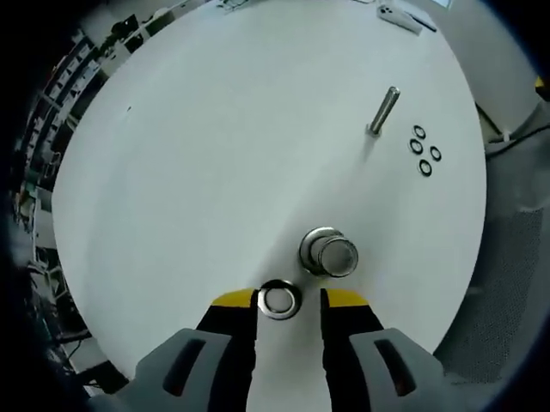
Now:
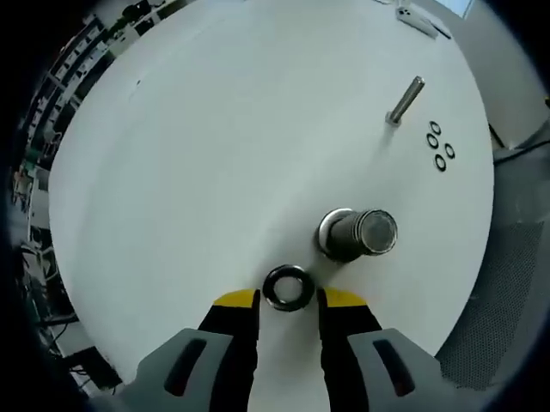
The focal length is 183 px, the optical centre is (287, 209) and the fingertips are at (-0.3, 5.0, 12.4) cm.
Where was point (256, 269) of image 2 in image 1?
[252, 278]
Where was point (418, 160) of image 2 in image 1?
[401, 168]
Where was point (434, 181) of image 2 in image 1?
[419, 187]
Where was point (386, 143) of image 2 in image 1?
[367, 155]
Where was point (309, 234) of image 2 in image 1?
[294, 251]
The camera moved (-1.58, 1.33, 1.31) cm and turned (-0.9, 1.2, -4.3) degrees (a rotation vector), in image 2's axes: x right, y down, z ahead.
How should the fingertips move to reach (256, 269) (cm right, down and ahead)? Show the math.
Same point in image 1: (252, 278)
Lens distortion: too large to triangulate
Depth by eye ≈ 12.9 cm
Right of the camera ≈ -2.3 cm
Down from the camera ≈ 4.5 cm
Offset = (right, down, depth) − fingertips = (-2.3, 4.5, 12.9) − (-0.3, 5.0, 12.4) = (-2.0, -0.5, 0.5) cm
Would closing now pinch that exact spot? maybe
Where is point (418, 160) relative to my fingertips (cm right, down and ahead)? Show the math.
Same point in image 1: (401, 168)
Lens distortion: too large to triangulate
Depth by eye ≈ 13.7 cm
Right of the camera ≈ 12.5 cm
Down from the camera ≈ -4.7 cm
Offset = (right, down, depth) − fingertips = (12.5, -4.7, 13.7) − (-0.3, 5.0, 12.4) = (12.8, -9.7, 1.3) cm
Would closing now pinch that exact spot? no
